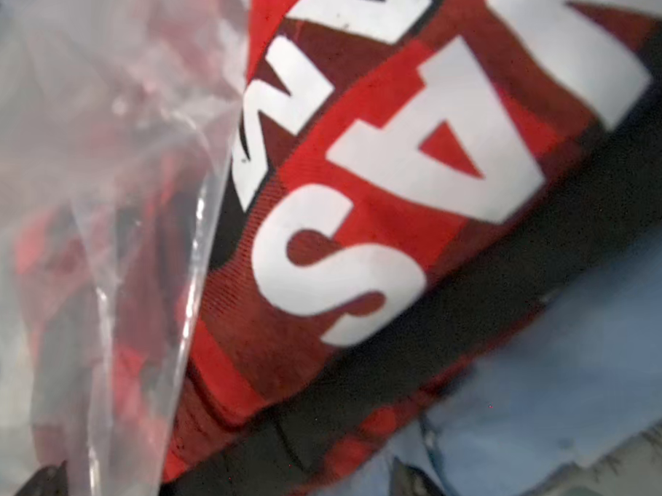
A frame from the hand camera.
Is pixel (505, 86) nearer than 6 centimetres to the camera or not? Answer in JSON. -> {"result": false}
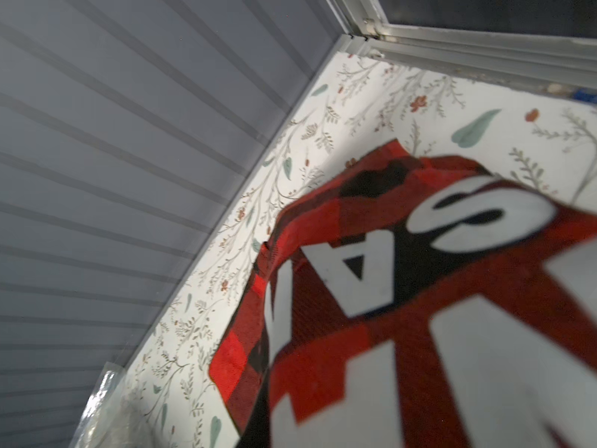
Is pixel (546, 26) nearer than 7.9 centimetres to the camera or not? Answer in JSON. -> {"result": false}
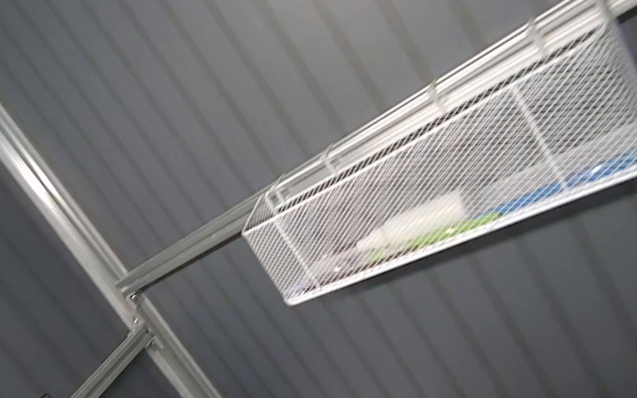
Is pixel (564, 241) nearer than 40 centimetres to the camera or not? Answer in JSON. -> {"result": false}
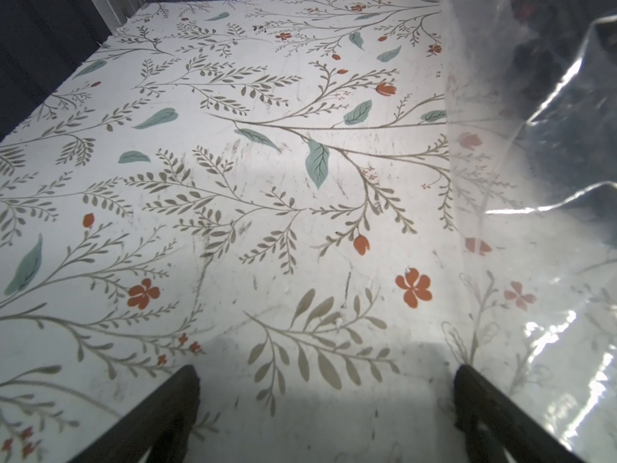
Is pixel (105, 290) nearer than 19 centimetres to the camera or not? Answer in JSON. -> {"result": true}
